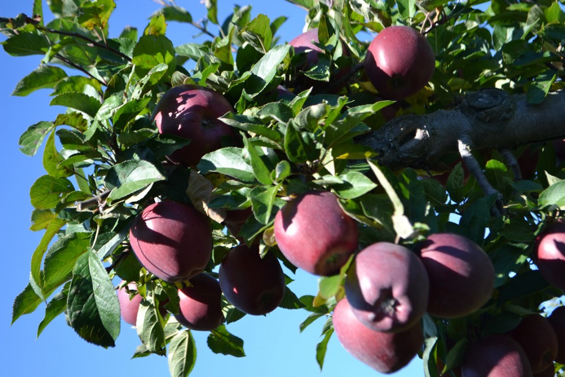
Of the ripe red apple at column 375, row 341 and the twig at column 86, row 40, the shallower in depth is the ripe red apple.
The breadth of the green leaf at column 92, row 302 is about 46 millimetres.
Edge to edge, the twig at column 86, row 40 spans 4 millimetres.
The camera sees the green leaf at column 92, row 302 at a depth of 789 millimetres.
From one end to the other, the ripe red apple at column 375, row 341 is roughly 68 millimetres.
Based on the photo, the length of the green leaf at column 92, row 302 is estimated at 85 millimetres.
